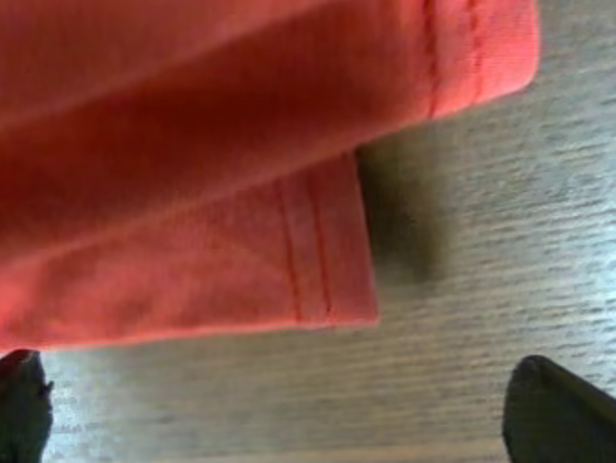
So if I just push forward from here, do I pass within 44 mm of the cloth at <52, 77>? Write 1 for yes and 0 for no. 0
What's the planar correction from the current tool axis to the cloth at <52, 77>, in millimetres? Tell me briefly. Go 30 mm to the left and 49 mm up.
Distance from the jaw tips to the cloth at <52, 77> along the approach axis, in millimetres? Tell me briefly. It's 6 mm.
